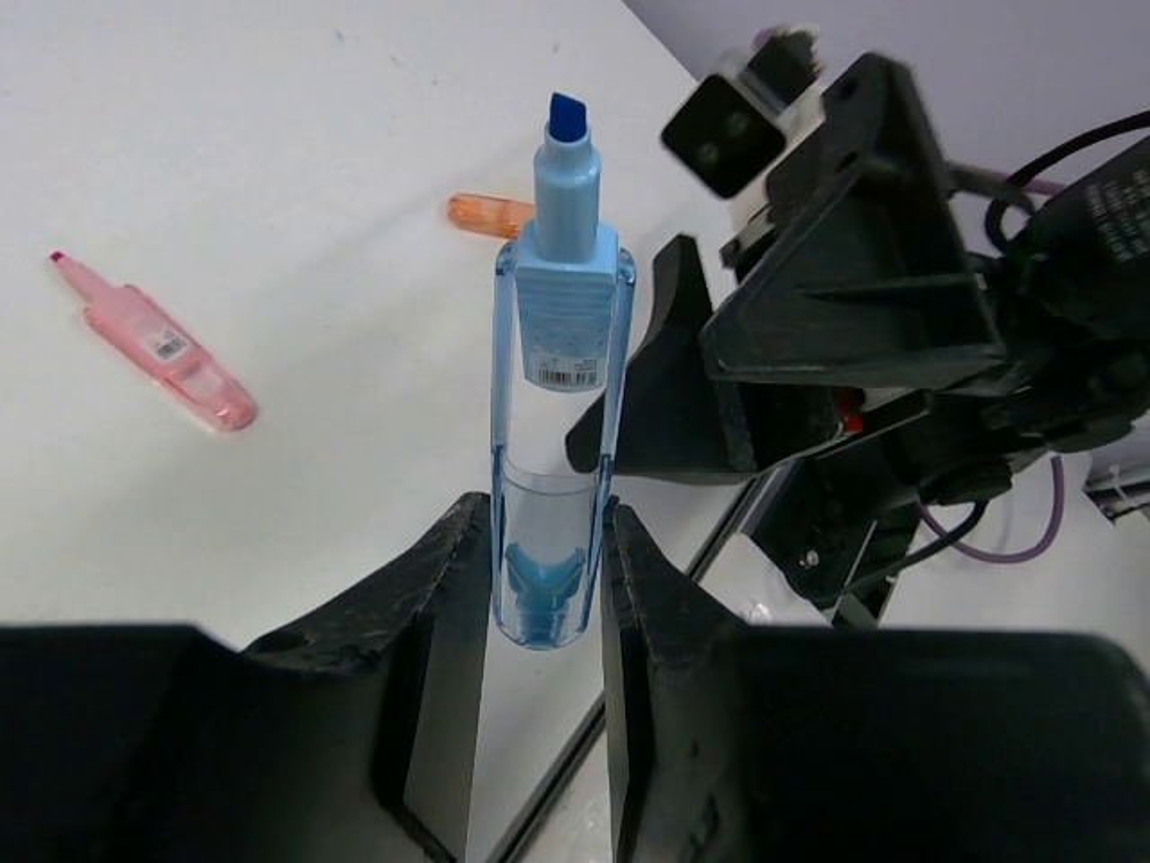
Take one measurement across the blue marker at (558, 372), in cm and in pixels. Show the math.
Real size ≈ 2.5 cm
Opposite edges: (493, 366), (622, 378)
Size in the image = √((622 − 493)² + (378 − 366)²) = 130 px
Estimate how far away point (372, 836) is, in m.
0.07
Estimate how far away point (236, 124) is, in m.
0.40
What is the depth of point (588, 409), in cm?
13.6
